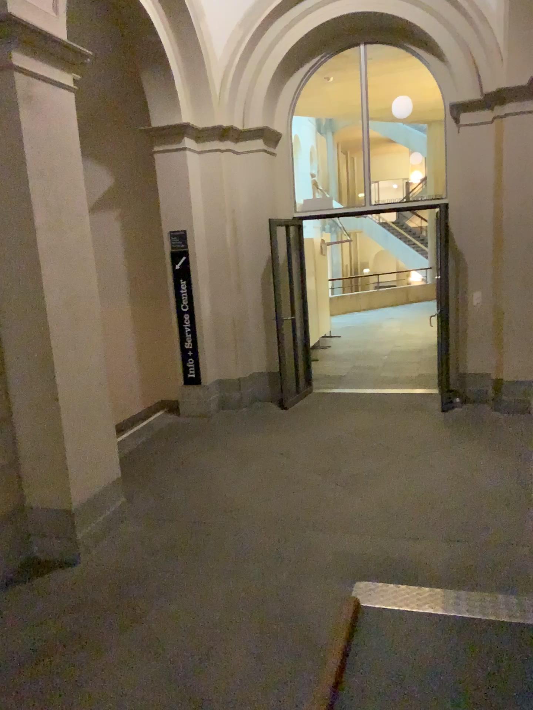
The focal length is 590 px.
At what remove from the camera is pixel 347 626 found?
2568 millimetres

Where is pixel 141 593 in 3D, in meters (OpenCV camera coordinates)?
(-0.69, 1.32, 3.24)

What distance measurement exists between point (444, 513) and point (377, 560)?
76 cm

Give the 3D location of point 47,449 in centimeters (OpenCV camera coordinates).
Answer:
(-136, 60, 364)

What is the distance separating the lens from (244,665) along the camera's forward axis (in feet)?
8.65

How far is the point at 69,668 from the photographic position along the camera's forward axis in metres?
2.71

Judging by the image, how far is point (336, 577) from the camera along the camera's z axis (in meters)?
3.28

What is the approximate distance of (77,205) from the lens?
3.63 m

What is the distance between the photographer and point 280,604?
306cm

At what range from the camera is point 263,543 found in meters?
3.70

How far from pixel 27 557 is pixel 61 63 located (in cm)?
299

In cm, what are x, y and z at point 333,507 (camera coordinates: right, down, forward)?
(46, 109, 413)

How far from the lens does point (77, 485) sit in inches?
145

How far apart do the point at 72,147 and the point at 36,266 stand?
78 centimetres

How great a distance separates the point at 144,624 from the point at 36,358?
1635mm

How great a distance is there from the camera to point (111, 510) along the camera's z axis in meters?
4.14

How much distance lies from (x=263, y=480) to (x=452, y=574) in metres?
1.81

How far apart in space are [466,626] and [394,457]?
2.24 m
